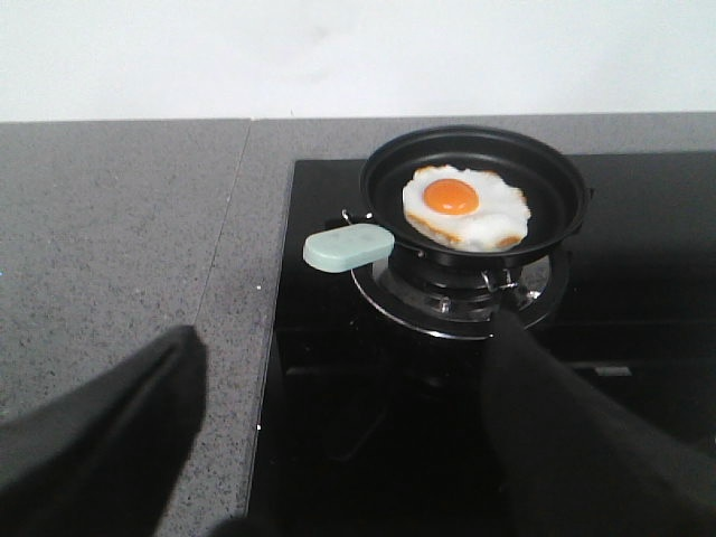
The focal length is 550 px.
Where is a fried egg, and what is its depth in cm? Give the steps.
Location: (462, 208)
Endpoints: (402, 201), (529, 217)
Apparent size = √((529 - 402)² + (217 - 201)²) = 128 px
Real size ≈ 9.1 cm
Depth = focal length · real size / apparent size = 550 · 9.1 / 128 = 39.1 cm
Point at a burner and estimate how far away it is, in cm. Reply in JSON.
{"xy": [453, 302], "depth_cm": 40.6}
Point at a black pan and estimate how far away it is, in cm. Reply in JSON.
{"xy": [561, 190], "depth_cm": 40.8}
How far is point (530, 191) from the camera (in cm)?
42.6
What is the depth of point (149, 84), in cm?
63.3
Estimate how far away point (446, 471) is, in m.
0.32
